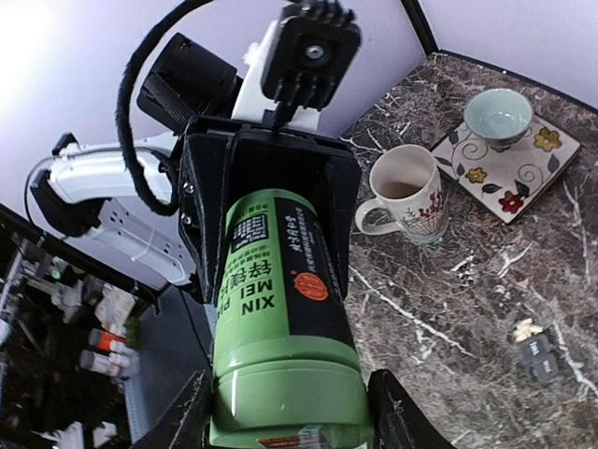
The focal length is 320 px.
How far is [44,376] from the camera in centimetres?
228.8

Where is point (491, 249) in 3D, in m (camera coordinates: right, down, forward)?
(0.292, 0.035, 0.400)

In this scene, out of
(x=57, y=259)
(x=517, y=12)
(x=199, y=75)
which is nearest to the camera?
(x=199, y=75)

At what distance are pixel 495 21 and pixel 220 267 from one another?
2.279 feet

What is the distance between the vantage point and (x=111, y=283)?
2.405ft

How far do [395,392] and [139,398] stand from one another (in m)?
0.822

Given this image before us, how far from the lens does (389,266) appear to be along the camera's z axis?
0.490 metres

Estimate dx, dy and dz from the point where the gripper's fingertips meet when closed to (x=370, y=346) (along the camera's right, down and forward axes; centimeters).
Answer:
(11.8, 12.7, 34.7)

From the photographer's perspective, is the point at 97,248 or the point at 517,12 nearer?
the point at 517,12

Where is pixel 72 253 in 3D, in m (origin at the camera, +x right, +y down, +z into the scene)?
(-0.522, 0.069, 0.644)

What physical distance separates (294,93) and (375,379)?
124mm

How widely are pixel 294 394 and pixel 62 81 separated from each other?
65.3cm

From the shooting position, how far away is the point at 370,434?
0.254 ft

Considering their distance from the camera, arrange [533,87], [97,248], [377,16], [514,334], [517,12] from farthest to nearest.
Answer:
[97,248] > [377,16] > [533,87] > [517,12] > [514,334]

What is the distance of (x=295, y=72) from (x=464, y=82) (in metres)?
0.623

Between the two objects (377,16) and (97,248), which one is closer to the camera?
(377,16)

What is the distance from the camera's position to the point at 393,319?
1.450ft

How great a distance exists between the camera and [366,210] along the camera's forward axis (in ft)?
1.366

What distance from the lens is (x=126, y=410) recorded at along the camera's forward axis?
2.205 feet

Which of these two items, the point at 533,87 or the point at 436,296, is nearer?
the point at 436,296

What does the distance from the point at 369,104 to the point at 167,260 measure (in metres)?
0.582

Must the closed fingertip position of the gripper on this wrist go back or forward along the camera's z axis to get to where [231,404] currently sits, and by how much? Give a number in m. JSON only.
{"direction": "back", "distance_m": 0.018}

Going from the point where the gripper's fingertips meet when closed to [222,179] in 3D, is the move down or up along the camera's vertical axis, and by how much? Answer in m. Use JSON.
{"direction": "up", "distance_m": 0.073}

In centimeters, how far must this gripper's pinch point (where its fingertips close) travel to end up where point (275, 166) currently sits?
11.3

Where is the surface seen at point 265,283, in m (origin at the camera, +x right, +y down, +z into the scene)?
(-0.008, 0.018, 0.100)

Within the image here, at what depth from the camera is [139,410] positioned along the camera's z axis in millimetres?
648

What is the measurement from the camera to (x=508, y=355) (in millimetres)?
319
